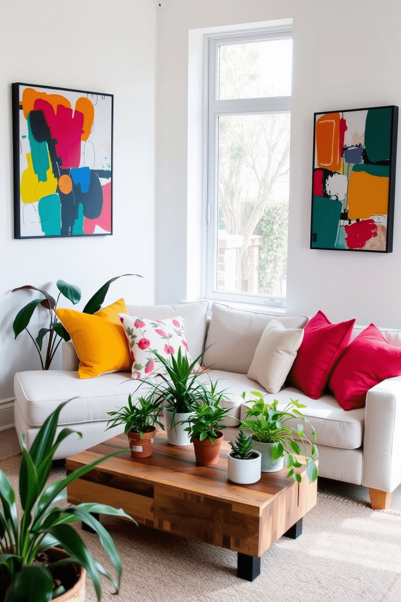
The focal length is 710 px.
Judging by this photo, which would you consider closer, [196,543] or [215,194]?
[196,543]

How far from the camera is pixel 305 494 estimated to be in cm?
294

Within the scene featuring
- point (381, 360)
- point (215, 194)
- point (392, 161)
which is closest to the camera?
point (381, 360)

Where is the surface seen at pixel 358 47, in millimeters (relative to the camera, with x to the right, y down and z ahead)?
(956, -1531, 4327)

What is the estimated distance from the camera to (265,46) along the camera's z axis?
494 cm

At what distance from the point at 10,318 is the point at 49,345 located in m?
0.29

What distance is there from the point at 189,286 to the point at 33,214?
1.37 meters

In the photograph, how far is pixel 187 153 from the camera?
516cm

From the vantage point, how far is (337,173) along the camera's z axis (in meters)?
4.41

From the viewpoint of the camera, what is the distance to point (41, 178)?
14.6ft

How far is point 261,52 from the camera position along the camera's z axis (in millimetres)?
4966

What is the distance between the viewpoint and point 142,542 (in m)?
2.96

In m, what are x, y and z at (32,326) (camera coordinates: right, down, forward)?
(-1.06, 0.16, 4.52)

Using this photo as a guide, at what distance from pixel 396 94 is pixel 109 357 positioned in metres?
2.28

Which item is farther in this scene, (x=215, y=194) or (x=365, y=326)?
(x=215, y=194)

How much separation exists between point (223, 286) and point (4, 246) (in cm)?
173

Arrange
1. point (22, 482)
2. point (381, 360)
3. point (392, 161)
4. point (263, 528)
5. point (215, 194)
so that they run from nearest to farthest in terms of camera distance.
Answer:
point (22, 482) < point (263, 528) < point (381, 360) < point (392, 161) < point (215, 194)

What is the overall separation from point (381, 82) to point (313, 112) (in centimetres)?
48

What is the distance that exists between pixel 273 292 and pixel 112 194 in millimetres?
1319

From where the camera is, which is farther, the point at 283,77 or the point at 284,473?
the point at 283,77

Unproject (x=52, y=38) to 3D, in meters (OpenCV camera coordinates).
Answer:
(-0.92, -1.62, 4.46)

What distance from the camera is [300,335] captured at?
12.4ft

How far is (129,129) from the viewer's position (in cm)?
507
